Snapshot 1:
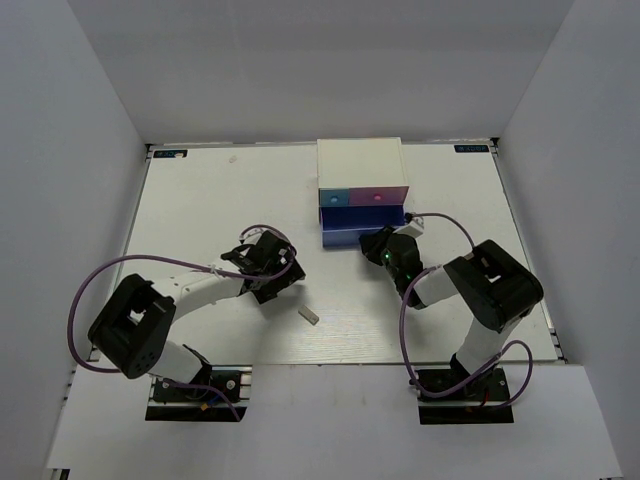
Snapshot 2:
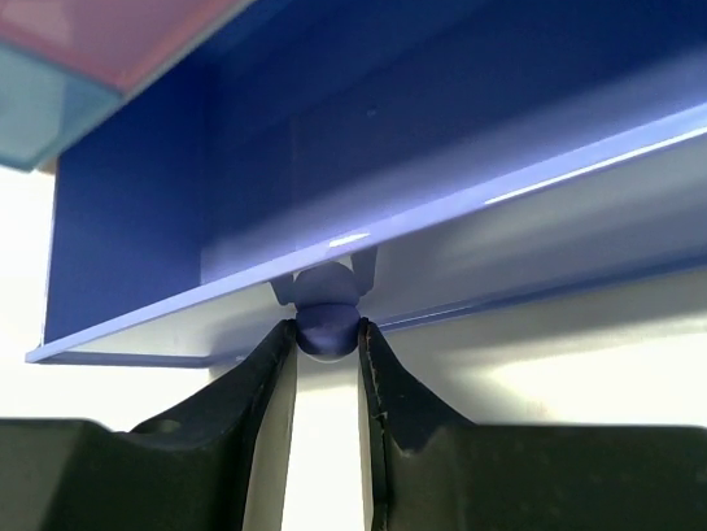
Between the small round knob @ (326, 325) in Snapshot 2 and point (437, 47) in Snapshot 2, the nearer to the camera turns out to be the small round knob @ (326, 325) in Snapshot 2.
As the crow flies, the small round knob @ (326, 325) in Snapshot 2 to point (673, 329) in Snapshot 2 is 8.6 cm.
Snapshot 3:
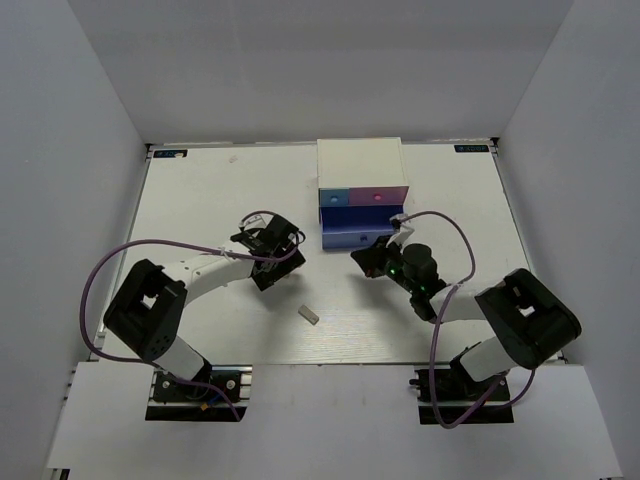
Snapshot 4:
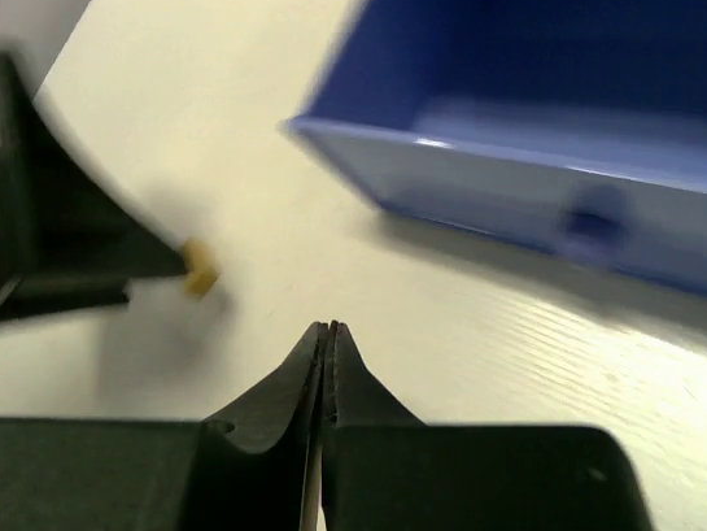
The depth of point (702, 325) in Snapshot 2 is 11.8 cm.
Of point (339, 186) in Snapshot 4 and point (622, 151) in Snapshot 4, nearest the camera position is point (622, 151) in Snapshot 4.
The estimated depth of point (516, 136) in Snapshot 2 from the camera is 15.7 cm.
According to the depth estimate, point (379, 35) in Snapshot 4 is 21.9 cm from the camera.
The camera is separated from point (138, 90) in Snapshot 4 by 45.9 cm.
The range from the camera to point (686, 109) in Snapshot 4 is 19.4 cm.
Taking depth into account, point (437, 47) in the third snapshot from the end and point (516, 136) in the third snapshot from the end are 4.9 cm apart.
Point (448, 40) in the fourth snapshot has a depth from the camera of 25.6 cm.
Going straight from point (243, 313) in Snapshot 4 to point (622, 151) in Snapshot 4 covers 20.0 cm.
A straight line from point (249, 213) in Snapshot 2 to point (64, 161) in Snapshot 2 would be 7.8 cm long.
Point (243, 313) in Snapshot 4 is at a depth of 28.3 cm.
